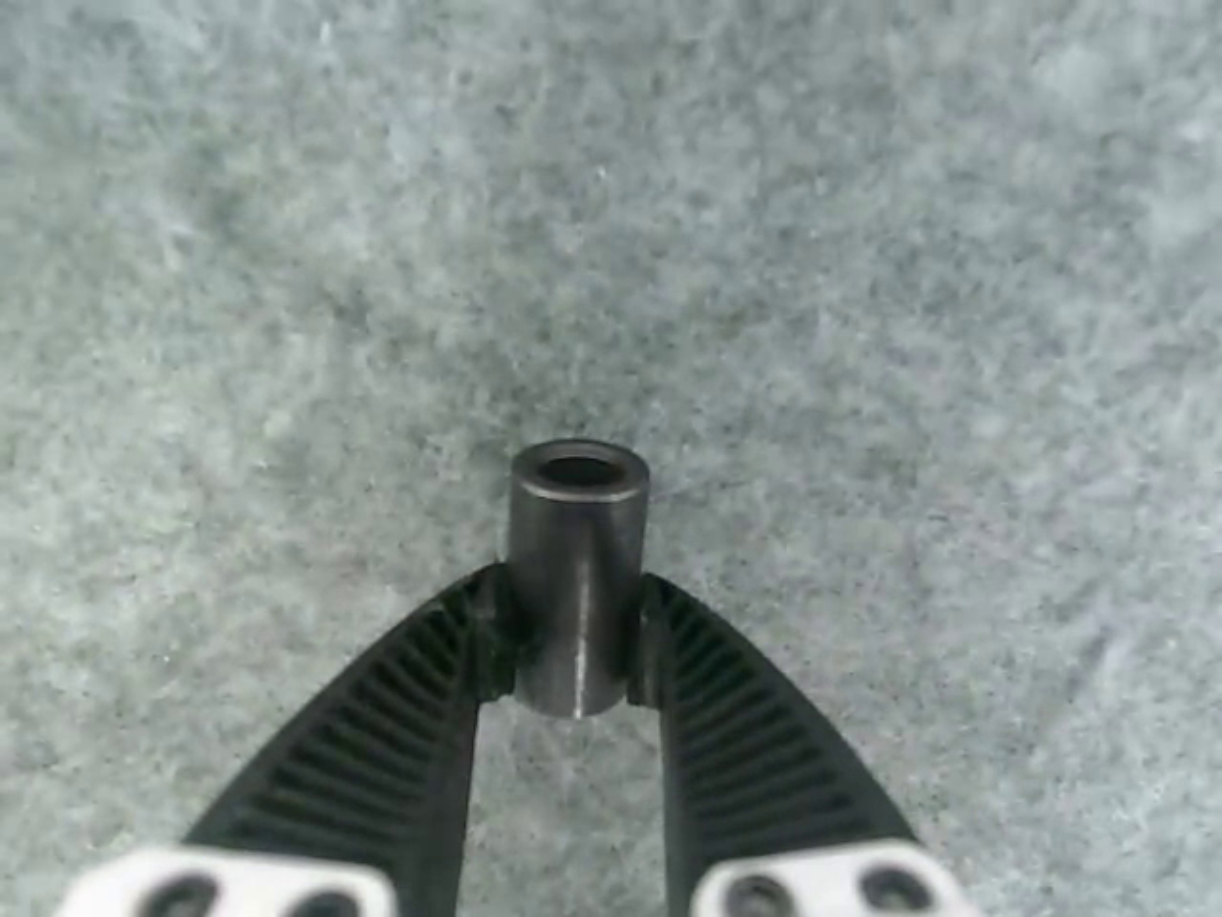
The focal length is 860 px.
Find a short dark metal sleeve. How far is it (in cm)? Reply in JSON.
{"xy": [579, 501], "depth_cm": 10.9}
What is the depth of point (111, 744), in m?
0.152
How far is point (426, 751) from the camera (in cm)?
9.3
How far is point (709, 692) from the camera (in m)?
0.102
